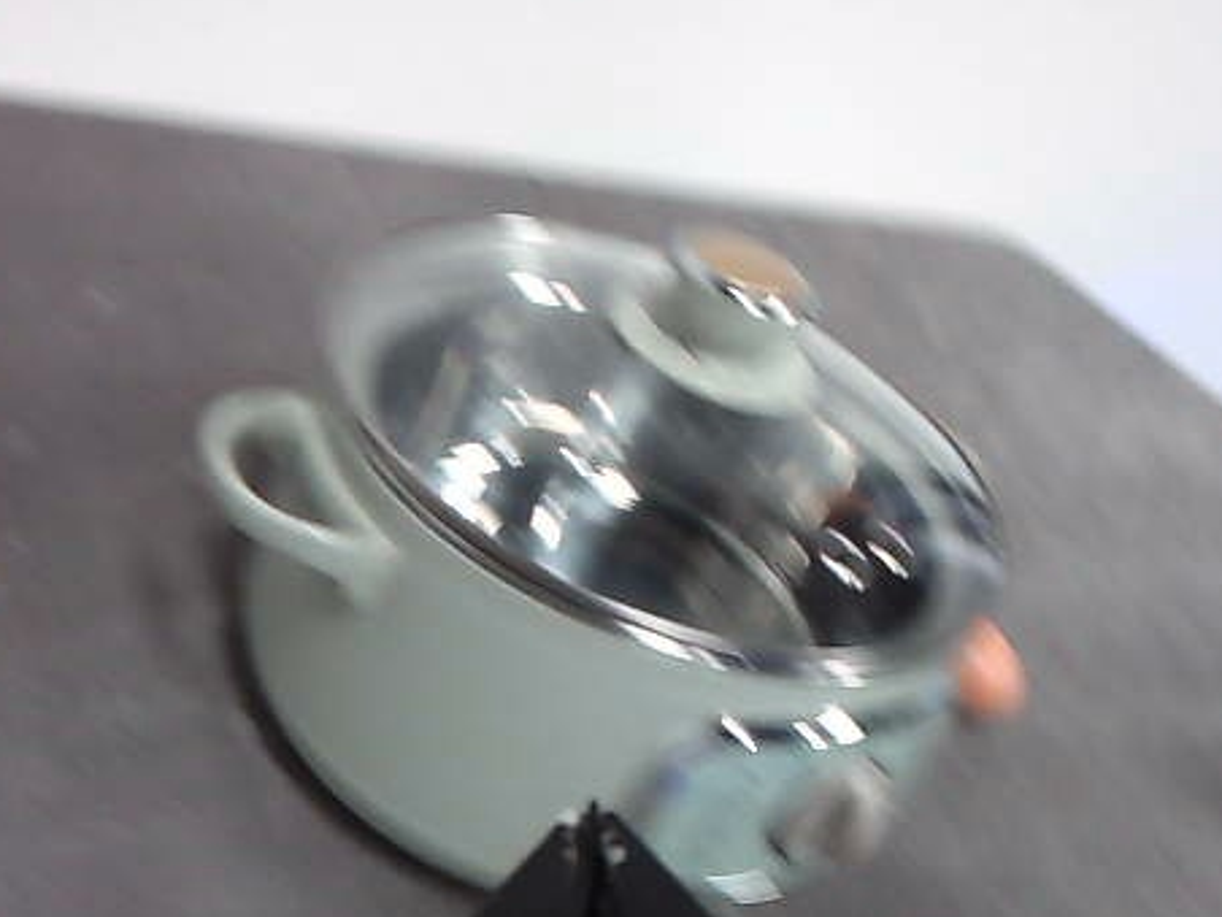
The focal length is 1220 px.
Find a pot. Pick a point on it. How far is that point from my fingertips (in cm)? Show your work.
Where the fingertips would meet: at (589, 855), depth ≈ 13.3 cm
Pot: at (688, 653), depth ≈ 32.1 cm
Ahead = object depth − fingertip depth = 32.1 − 13.3 = 18.8 cm
Right of the fingertips ≈ 2.6 cm
Down from the fingertips ≈ -1.5 cm
Straight-line distance = √(ahead² + right² + down²) = √(18.8² + 2.6² + (-1.5)²) = 19.0 cm
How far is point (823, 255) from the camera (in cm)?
96.7
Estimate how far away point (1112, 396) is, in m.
0.943
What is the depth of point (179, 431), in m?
0.542
